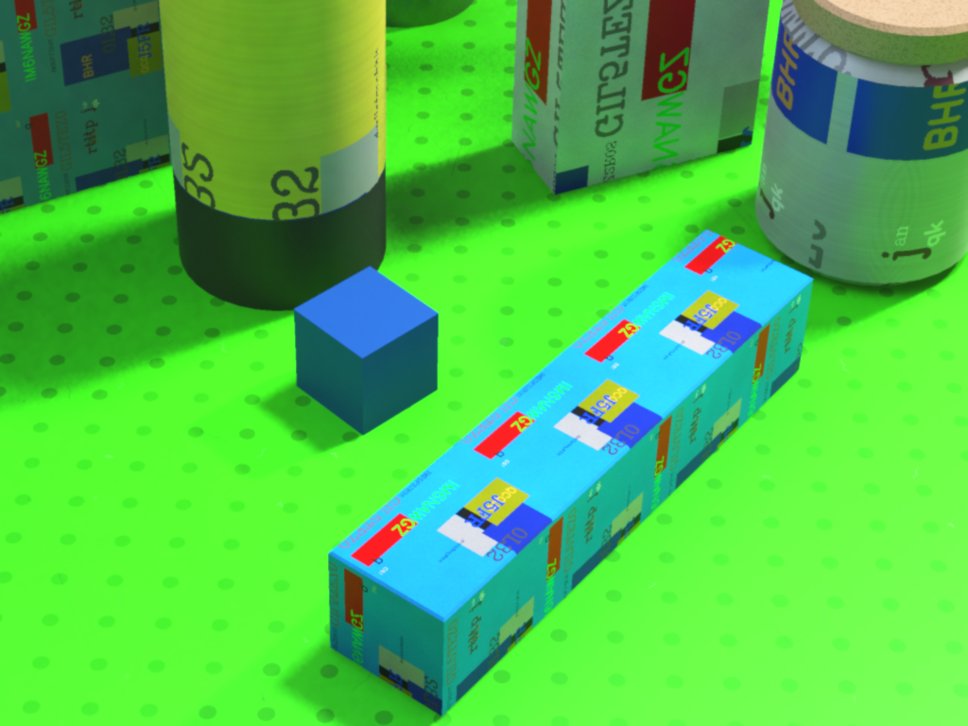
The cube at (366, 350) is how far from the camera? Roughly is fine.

73cm

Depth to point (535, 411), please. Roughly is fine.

70cm

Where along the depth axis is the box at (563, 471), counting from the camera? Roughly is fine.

68cm

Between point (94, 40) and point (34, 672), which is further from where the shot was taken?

Point (94, 40)

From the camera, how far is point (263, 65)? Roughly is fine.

73cm

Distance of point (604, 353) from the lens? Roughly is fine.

72cm

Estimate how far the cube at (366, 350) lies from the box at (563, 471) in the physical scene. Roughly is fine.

9cm

